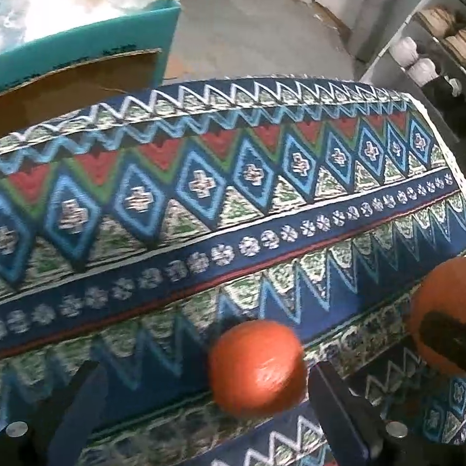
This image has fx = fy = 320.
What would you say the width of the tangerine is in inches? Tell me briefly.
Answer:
Side to side, the width of the tangerine is about 1.6 in.
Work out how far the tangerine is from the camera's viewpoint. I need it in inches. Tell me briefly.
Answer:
Relative to the camera, the tangerine sits at a depth of 4.8 in.
